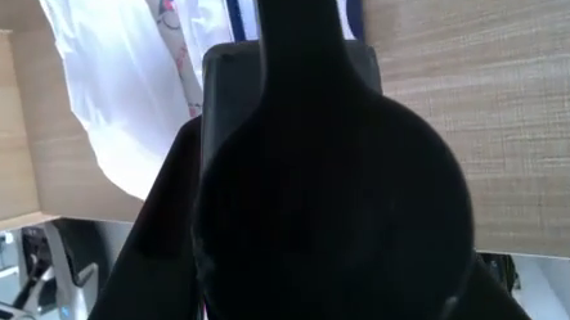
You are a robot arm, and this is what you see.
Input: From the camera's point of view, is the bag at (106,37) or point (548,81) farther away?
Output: The bag at (106,37)
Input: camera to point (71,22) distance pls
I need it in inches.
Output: 17.7 in
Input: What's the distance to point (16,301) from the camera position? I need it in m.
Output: 1.692 m
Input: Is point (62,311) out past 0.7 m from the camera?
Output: Yes
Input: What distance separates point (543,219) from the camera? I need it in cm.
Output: 29.5 cm
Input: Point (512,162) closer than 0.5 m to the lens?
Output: Yes
